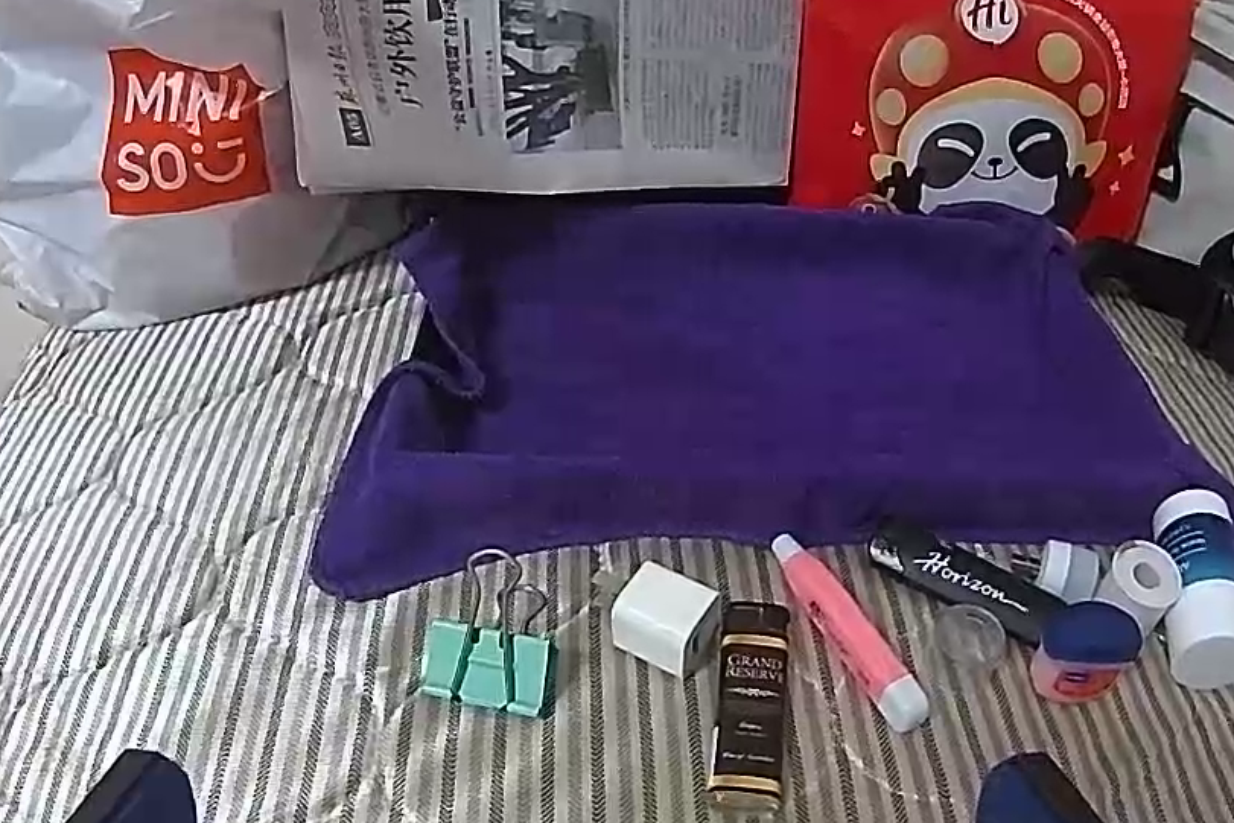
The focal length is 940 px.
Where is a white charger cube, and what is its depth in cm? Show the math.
Pixel: (667, 616)
Edge pixels: (645, 664), (685, 575)
Apparent size = sqrt((685 - 645)^2 + (664 - 575)^2) = 98 px
Actual size: about 3.2 cm
Depth = focal length * actual size / apparent size = 940 * 3.2 / 98 = 30.7 cm
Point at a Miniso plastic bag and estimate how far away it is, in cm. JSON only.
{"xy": [134, 92], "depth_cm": 38.5}
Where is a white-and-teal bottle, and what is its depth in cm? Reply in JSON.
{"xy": [1207, 586], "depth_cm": 29.0}
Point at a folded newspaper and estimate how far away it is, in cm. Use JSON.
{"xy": [545, 0], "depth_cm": 41.9}
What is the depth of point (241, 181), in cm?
41.3
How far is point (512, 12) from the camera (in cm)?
42.1
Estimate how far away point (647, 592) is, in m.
0.307
